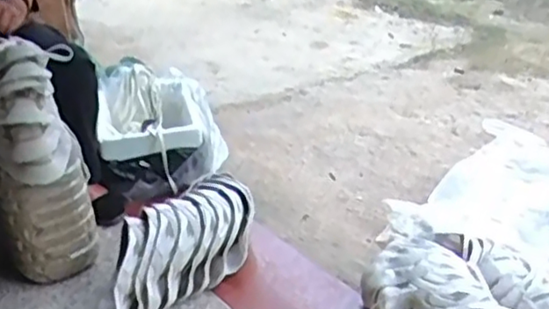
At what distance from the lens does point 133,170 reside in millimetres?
1649

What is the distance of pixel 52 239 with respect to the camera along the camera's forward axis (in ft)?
4.40

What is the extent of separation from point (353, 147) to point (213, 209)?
790 mm

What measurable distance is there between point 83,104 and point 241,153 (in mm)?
606

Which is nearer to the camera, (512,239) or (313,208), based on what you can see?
(512,239)

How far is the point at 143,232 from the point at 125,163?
0.42 m

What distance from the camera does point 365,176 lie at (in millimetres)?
1853

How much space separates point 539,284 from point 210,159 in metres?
0.83

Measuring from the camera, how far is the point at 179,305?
4.186 ft

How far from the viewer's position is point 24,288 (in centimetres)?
135.9

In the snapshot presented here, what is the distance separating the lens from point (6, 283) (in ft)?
4.50

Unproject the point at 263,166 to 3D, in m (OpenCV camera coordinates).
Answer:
(-0.030, 0.034, 1.833)

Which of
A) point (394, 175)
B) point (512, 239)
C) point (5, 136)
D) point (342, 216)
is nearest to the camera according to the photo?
point (5, 136)

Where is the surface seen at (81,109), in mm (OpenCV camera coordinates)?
(-430, -100, 1446)

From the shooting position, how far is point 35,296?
1.34 m

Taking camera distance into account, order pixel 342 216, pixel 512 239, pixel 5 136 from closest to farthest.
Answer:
pixel 5 136 → pixel 512 239 → pixel 342 216

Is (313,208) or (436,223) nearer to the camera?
(436,223)

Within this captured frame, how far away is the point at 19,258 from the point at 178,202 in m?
0.35

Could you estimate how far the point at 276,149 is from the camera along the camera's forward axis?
1.97 metres

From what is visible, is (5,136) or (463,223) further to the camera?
(463,223)

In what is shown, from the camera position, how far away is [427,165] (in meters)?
1.95

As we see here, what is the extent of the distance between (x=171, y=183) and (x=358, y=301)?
0.62 m

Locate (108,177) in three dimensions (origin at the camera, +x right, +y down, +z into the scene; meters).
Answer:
(-0.424, 0.058, 1.662)
